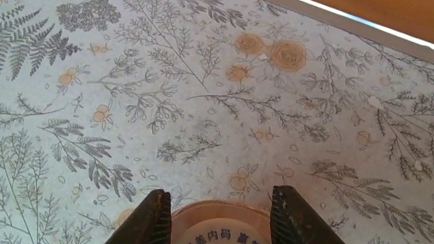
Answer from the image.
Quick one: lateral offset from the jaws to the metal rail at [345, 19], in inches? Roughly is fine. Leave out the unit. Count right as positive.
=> 6
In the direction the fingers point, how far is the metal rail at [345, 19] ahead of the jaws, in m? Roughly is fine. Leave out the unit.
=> 0.30
